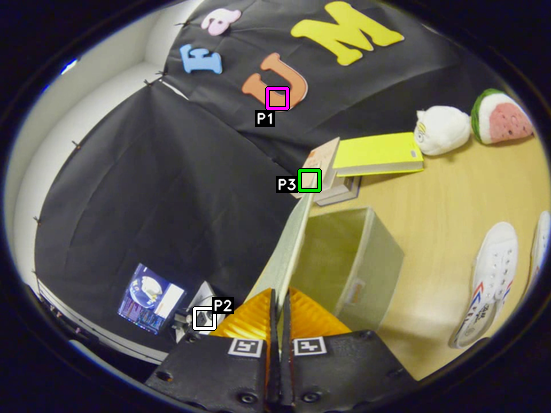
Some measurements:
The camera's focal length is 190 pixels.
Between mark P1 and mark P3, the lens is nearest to mark P3.
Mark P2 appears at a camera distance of 72.3 centimetres.
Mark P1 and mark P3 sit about 54.1 centimetres from each other.
